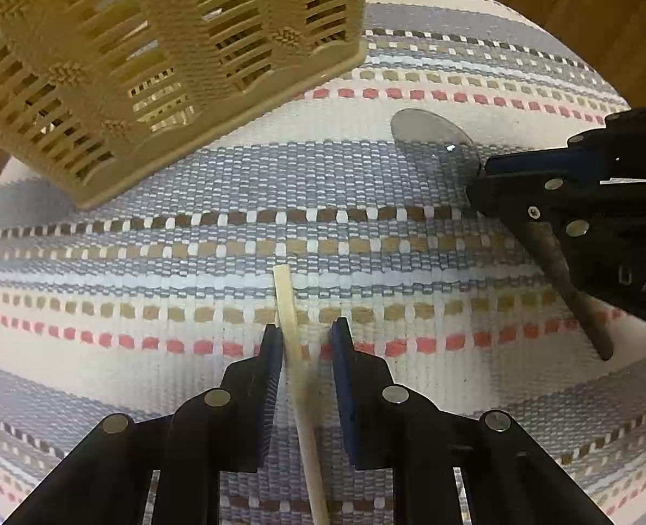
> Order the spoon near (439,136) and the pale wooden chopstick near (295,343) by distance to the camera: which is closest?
pale wooden chopstick
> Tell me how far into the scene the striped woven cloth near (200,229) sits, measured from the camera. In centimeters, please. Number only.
14.2
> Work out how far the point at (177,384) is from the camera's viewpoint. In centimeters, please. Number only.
12.5
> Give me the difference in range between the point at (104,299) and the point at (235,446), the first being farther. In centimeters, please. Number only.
6.3
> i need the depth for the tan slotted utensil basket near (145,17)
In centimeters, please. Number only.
7.7
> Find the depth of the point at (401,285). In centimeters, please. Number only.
13.4
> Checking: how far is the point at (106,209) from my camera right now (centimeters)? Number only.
14.6
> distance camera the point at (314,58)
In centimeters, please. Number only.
14.3
